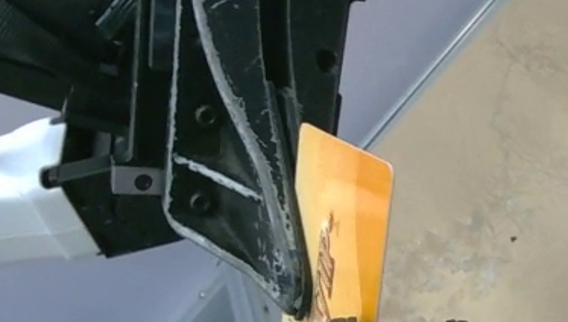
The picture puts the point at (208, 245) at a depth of 8.5 inches.
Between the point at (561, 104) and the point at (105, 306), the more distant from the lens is the point at (105, 306).
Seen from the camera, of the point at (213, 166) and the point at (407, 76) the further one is the point at (407, 76).
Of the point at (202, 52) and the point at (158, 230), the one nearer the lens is the point at (202, 52).
